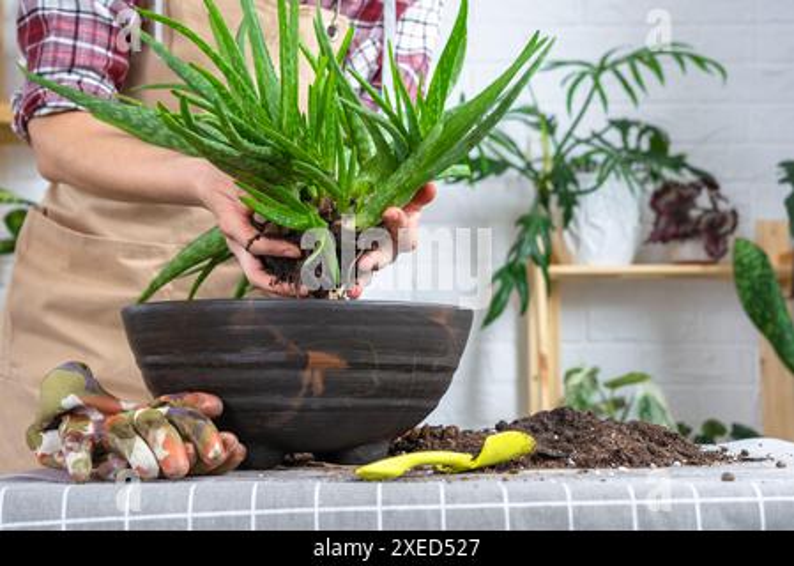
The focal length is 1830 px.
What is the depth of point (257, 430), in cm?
164.9
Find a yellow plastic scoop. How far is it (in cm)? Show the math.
Position in the image: (453, 460)
Edges: (356, 474), (534, 443)
Apparent span = √((534 − 356)² + (474 − 443)²) = 181 px
Physical span ≈ 15.8 cm
Distance = focal length × physical span / apparent span = 1830 × 15.8 / 181 = 159.7 cm
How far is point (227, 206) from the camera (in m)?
1.720
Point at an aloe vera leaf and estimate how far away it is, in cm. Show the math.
Position in the image: (451, 137)
Edges: (359, 225), (550, 43)
Apparent span = √((550 − 359)² + (225 − 43)²) = 264 px
Physical span ≈ 24.0 cm
Distance = focal length × physical span / apparent span = 1830 × 24.0 / 264 = 166.4 cm
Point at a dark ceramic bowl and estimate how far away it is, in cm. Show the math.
Position in the image: (303, 370)
Edges: (137, 356), (451, 377)
Apparent span = √((451 − 137)² + (377 − 356)²) = 315 px
Physical span ≈ 28.3 cm
Distance = focal length × physical span / apparent span = 1830 × 28.3 / 315 = 164.4 cm
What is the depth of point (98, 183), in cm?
211.1
